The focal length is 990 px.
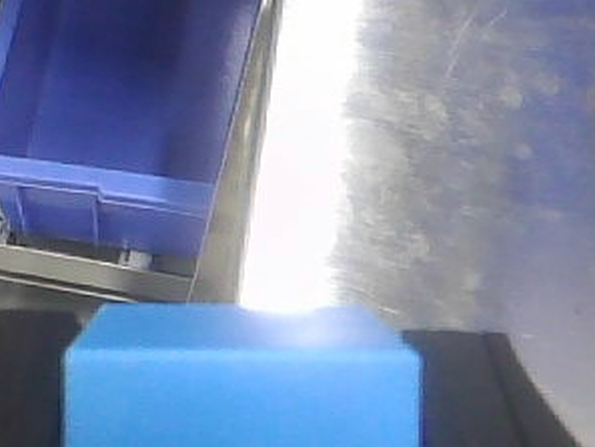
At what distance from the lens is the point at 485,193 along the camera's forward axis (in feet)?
1.110

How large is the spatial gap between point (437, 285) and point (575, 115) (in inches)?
3.65

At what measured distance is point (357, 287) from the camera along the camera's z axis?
1.019 feet

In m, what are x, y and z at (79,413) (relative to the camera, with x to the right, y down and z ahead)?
(-0.020, 0.017, 0.089)

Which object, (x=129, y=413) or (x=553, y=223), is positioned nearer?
(x=129, y=413)

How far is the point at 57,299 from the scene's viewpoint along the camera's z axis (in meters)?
1.060

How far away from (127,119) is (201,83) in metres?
0.087

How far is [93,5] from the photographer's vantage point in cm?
98.9

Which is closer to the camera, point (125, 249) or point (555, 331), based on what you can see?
point (555, 331)

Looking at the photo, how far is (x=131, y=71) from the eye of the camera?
95.4 centimetres

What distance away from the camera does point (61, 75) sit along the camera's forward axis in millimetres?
935

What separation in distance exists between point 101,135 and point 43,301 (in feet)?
0.817

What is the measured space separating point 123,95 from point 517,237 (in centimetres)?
66.3

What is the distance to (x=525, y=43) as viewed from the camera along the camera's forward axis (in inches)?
14.86

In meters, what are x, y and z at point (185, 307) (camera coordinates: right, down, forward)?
(-0.012, 0.009, 0.111)

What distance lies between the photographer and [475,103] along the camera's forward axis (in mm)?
358

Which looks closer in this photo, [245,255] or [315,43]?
[245,255]
